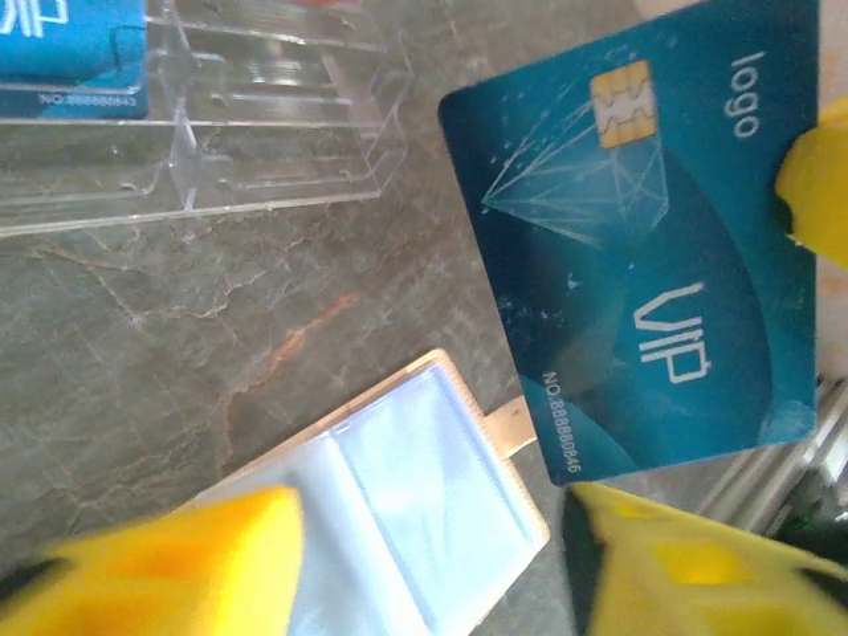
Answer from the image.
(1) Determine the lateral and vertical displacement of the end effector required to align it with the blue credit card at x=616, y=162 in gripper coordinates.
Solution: Shift 3.0 centimeters right and 5.9 centimeters up.
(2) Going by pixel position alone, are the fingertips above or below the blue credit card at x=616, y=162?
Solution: The fingertips appear below the blue credit card at x=616, y=162 in the shot.
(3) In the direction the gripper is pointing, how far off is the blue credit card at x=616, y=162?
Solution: 1.6 centimeters or so.
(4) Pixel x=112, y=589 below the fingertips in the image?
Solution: Yes.
